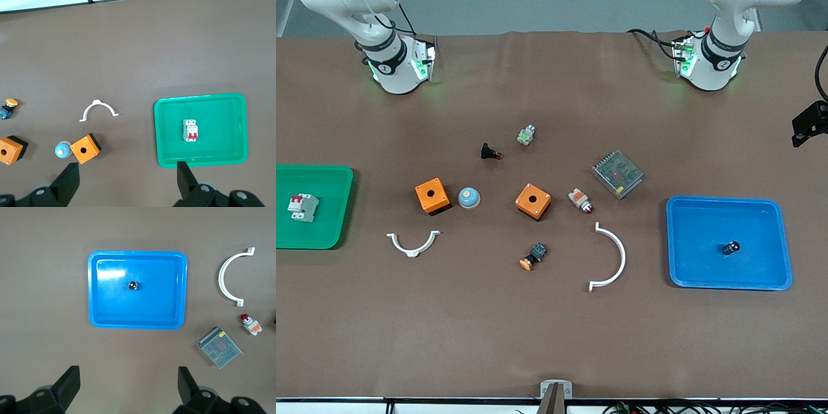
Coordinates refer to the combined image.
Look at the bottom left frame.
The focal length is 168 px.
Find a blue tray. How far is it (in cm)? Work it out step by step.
Location: (93, 293)
Edges: (88, 289), (185, 290)
Apparent size = √((185 - 88)² + (290 - 289)²) = 97 px
Real size ≈ 33.2 cm
Depth = focal length × real size / apparent size = 168 × 33.2 / 97 = 57.5 cm
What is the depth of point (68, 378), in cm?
12.7
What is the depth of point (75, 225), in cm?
57.0
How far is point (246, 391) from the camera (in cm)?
64.8
